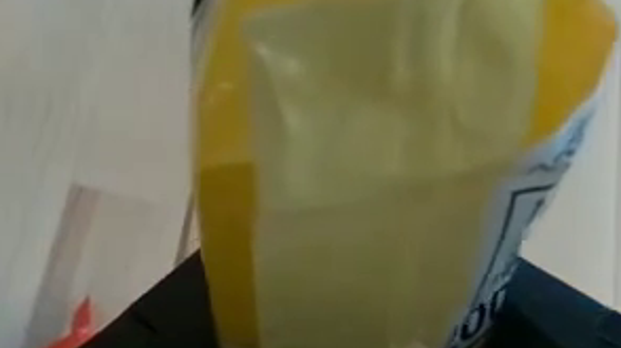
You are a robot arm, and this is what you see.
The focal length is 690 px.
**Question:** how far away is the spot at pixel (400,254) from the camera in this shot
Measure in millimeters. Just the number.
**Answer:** 62

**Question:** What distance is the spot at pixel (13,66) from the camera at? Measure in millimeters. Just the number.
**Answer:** 252

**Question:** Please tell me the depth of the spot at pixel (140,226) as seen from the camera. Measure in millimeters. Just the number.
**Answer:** 248

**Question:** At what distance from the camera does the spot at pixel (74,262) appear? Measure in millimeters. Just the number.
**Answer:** 240

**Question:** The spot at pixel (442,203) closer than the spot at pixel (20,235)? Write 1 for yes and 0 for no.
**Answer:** 1

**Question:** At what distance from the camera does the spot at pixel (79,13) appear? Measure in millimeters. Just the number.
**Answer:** 263

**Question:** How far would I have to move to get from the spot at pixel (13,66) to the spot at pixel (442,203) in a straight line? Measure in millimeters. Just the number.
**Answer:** 232

